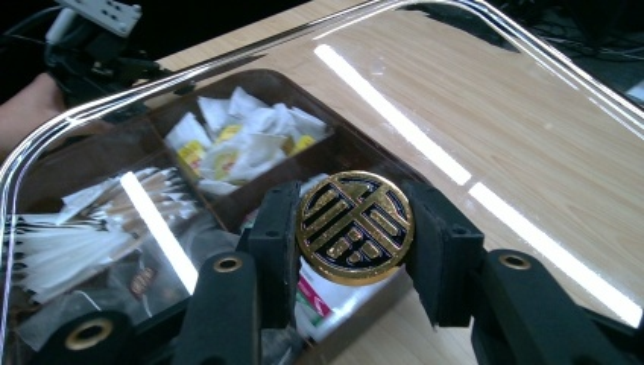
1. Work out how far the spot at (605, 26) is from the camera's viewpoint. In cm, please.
Roughly 153.1 centimeters
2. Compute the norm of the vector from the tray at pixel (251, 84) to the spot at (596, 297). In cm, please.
Roughly 33.9 centimeters
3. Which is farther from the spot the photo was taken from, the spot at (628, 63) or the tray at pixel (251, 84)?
The spot at (628, 63)
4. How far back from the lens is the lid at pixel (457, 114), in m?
Roughly 0.363 meters
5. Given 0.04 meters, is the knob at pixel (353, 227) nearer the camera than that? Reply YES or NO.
NO
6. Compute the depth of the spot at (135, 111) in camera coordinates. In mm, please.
Roughly 301 millimeters
